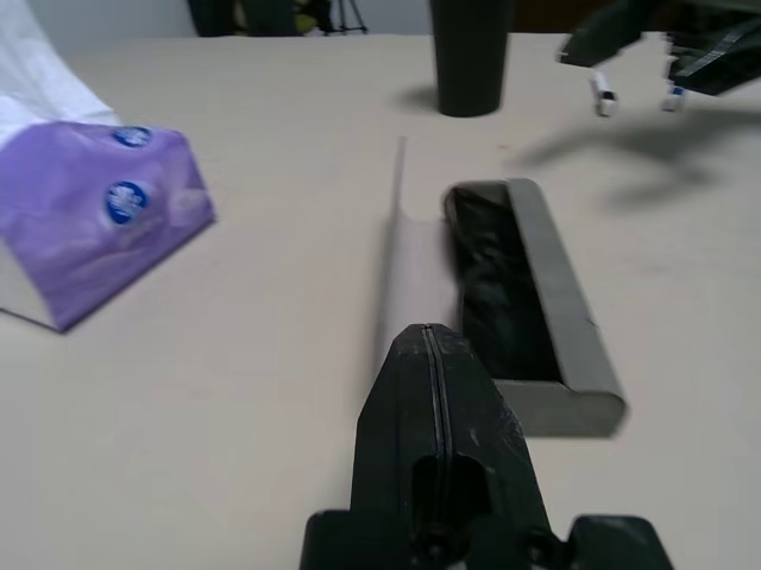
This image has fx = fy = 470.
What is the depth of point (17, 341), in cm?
23.6
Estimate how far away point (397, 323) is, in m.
0.216
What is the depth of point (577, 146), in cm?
34.9
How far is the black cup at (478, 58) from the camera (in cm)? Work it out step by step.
Actual size ≈ 5.8 cm
Opposite edges: (436, 58), (504, 58)
Apparent size = 504 − 436 = 68 px
Distance = focal length × actual size / apparent size = 470 × 5.8 / 68 = 40.1 cm
